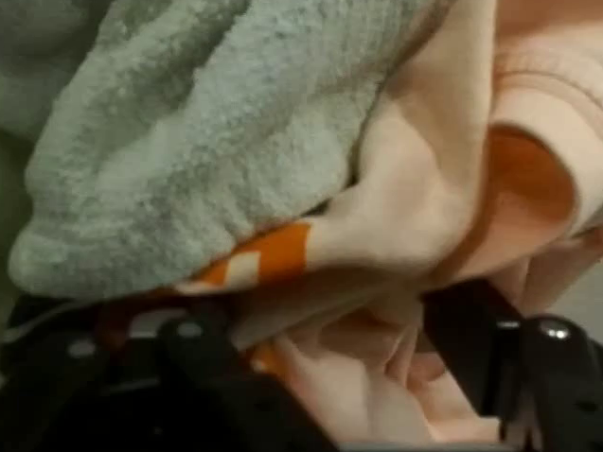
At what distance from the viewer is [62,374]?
0.349 ft

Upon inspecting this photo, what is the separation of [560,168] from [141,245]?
0.072 metres

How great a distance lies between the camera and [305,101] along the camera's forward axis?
121mm

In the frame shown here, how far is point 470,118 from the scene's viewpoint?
12.3 centimetres

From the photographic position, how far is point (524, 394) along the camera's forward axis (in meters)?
0.113

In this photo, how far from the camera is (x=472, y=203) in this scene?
5.05 inches

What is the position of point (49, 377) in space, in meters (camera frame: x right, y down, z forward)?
(-0.039, 0.024, 0.105)

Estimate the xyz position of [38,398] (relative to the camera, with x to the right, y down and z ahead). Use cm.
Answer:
(-3.9, 2.6, 10.0)

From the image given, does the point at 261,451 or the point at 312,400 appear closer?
the point at 261,451

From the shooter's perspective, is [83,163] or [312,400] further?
[312,400]

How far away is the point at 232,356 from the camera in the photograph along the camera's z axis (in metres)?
0.116

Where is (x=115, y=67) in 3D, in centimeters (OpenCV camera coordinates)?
(-3.2, -2.8, 11.8)

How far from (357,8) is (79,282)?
6.6 centimetres

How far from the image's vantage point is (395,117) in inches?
5.14

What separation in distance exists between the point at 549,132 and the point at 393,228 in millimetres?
30

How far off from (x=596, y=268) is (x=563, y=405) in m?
0.132

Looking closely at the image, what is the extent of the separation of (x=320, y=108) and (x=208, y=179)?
2.5 cm

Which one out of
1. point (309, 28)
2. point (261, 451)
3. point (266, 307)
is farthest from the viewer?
point (266, 307)

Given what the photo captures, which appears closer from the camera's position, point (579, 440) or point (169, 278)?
point (579, 440)

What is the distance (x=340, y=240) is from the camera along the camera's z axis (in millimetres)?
123

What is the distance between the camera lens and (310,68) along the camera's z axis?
11.5 centimetres

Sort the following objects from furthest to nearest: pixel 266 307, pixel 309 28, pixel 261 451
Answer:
pixel 266 307 > pixel 309 28 > pixel 261 451
